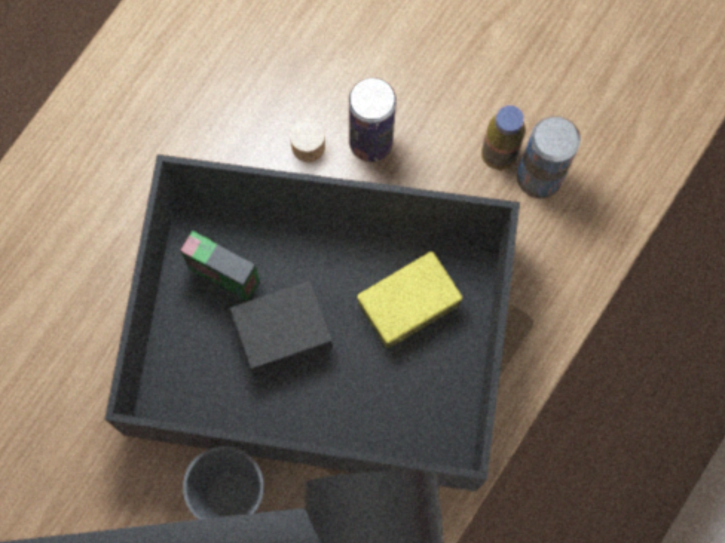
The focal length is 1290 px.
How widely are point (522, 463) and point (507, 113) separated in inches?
37.95

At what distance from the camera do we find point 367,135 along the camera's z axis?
145.9cm

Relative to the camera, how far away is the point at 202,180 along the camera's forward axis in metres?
1.462

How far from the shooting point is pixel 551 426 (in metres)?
2.274

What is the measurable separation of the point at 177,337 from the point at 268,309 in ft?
0.391

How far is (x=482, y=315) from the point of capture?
149.3 centimetres

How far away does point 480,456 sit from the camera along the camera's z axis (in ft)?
4.445

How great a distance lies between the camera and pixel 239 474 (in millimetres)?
1442

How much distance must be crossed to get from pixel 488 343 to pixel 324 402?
19.7 centimetres

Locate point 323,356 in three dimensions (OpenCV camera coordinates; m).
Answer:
(-0.045, 0.098, 1.479)

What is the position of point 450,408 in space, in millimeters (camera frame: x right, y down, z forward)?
(99, 154, 1464)

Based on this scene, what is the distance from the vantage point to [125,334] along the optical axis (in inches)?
53.72

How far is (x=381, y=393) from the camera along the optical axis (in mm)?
1468

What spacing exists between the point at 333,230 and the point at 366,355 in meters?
0.154
